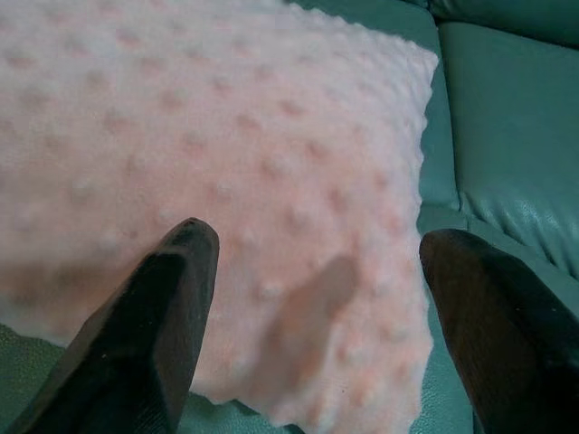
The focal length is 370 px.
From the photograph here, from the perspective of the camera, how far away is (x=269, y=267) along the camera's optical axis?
5.20 inches

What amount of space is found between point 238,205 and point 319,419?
0.08 meters

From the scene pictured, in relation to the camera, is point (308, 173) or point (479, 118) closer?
point (308, 173)

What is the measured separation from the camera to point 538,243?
353 millimetres

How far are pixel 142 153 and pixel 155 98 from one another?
24 mm

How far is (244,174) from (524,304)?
0.10 metres

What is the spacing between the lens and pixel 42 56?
13.9 cm

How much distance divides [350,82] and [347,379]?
5.48 inches

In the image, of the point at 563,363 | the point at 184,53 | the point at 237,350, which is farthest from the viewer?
the point at 184,53

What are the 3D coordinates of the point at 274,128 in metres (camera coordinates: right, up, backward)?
(-0.007, 0.034, -0.147)

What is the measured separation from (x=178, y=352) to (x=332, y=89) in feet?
0.47

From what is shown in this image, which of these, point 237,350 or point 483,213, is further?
point 483,213

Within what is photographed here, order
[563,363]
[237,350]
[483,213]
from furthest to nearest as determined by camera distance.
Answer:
[483,213] → [237,350] → [563,363]

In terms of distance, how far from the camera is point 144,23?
16.0 cm

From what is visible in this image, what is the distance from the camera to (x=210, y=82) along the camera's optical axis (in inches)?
6.05

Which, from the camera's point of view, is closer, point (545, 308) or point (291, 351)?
point (545, 308)

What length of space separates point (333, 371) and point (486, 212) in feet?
0.96

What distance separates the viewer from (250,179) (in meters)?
0.14

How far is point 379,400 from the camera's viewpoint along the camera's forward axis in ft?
0.46

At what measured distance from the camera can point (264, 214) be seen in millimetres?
134

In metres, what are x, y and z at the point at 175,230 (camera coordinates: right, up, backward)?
(-0.030, -0.004, -0.096)

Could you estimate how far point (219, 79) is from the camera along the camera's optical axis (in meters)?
0.16

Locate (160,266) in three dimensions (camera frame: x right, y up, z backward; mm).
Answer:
(-26, -11, -74)
